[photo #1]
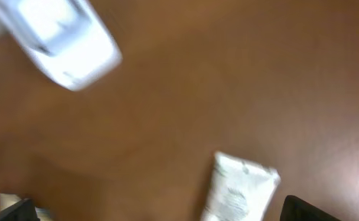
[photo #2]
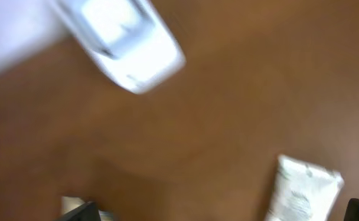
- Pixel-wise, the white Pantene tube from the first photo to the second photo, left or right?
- Right.
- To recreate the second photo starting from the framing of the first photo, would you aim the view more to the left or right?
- Left.
